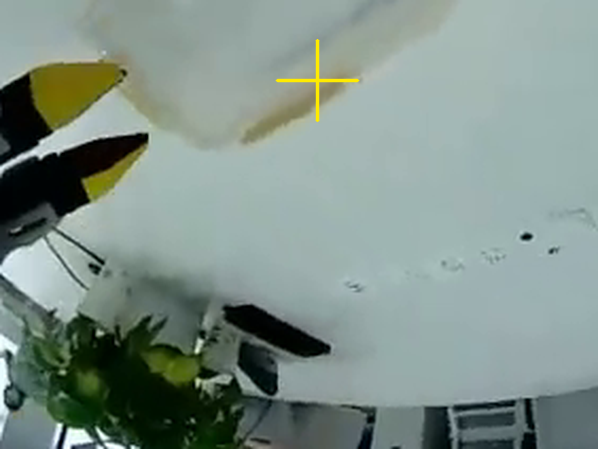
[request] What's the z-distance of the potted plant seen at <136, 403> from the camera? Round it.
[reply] Estimated at 59 cm.
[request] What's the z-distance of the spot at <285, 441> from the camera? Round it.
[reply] The camera is 134 cm from the spot at <285, 441>.
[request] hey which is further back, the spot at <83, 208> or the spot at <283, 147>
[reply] Probably the spot at <83, 208>.
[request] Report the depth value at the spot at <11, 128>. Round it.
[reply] Its depth is about 18 cm.
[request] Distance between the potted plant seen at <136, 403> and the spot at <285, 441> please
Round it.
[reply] My estimate is 88 cm.
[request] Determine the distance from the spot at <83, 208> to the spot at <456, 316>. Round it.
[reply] Best guess: 51 cm.
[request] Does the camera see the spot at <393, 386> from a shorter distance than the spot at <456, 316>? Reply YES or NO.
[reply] NO.
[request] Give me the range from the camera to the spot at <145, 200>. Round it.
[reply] 49 cm.
